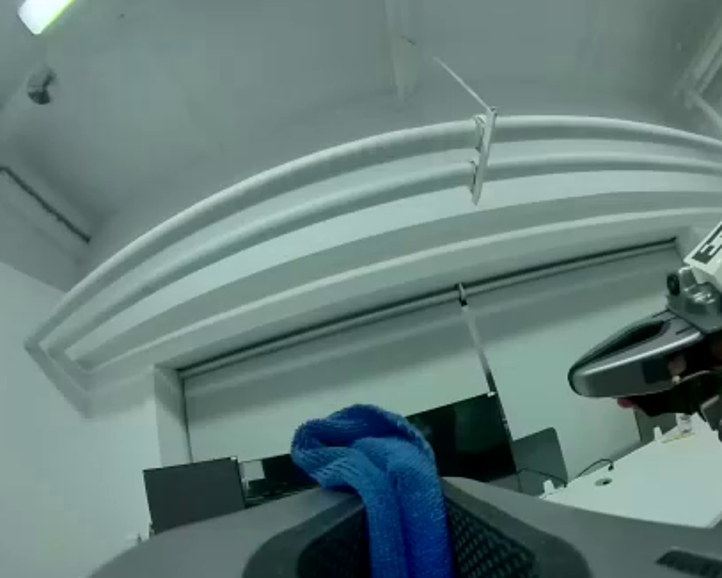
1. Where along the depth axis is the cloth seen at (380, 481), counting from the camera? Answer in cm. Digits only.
7.4
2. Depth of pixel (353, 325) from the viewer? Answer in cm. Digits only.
141.2
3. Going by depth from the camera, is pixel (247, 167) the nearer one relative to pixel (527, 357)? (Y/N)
N
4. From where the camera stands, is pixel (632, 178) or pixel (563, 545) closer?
pixel (563, 545)
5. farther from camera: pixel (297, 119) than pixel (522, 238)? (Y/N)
Y
